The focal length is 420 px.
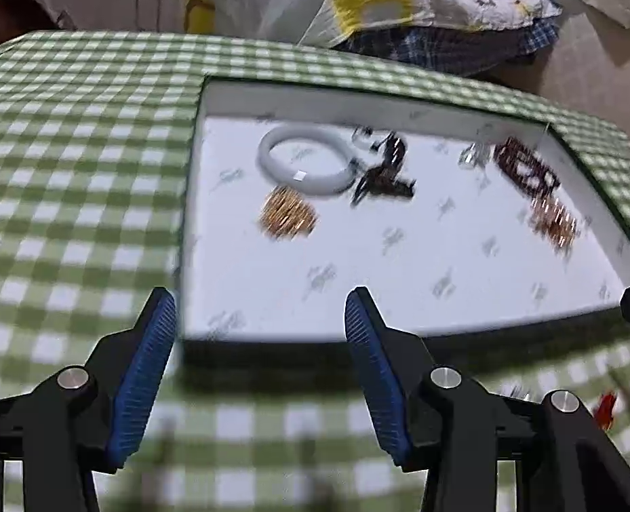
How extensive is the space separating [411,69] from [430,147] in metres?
0.214

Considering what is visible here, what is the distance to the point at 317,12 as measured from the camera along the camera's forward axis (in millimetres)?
453

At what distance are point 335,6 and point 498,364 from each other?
0.451 meters

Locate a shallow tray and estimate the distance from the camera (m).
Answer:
(397, 279), 0.236 m

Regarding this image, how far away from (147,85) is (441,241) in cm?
28.8

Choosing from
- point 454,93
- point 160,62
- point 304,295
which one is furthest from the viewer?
point 454,93

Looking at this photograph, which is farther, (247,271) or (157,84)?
(157,84)

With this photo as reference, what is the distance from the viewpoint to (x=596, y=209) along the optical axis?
1.001ft

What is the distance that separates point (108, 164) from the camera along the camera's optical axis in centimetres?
24.5

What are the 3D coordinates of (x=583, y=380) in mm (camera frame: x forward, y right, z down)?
(214, 168, 83)

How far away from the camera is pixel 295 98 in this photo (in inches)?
11.88

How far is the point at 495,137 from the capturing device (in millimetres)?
356

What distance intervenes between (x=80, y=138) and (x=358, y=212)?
200 mm

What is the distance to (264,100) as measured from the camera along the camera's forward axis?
0.978ft

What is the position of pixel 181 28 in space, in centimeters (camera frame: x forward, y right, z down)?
(62.6, -22.8, -39.6)

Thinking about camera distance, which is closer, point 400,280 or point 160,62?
point 400,280

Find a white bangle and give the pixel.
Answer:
(304, 163)

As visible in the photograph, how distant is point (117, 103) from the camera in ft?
0.965

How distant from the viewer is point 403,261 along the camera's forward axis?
0.804 ft
